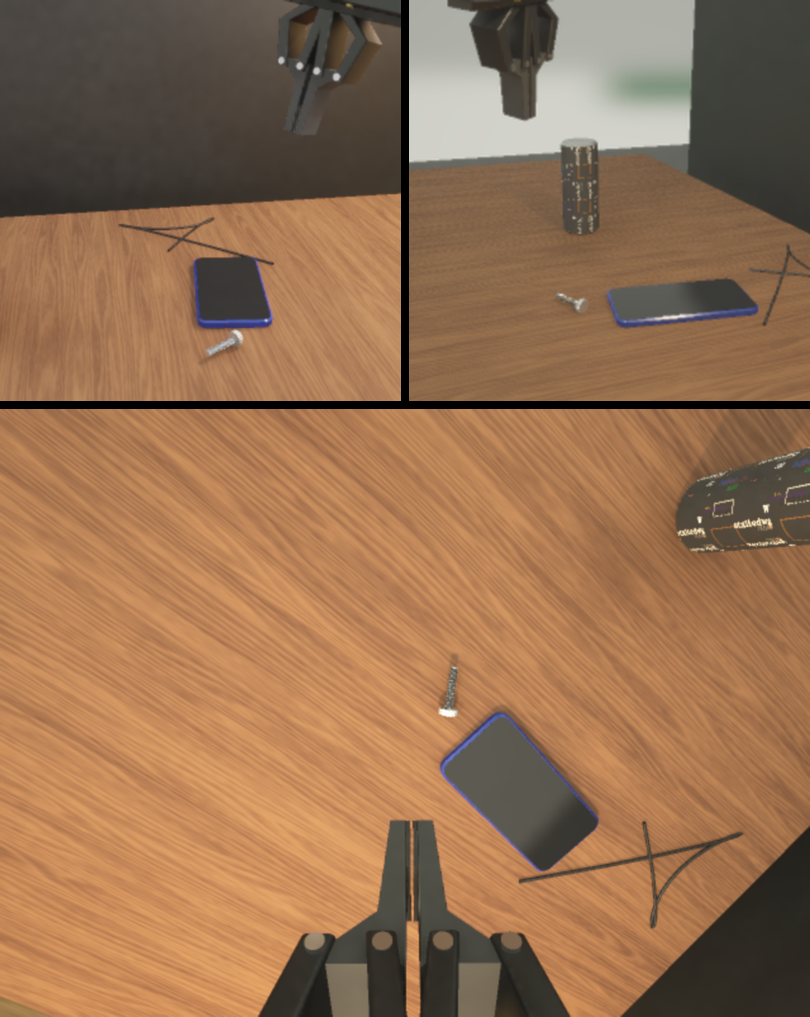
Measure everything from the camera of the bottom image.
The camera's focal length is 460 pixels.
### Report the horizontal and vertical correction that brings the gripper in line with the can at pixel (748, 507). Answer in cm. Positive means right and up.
(+20.5, +9.1)

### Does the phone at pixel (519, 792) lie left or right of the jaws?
right

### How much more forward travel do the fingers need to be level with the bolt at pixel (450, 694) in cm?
19.7

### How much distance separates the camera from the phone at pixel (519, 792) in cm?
37.2

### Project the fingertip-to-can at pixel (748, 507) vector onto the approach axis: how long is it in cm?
19.3

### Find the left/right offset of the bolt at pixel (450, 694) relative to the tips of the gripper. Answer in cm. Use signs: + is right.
+3.1

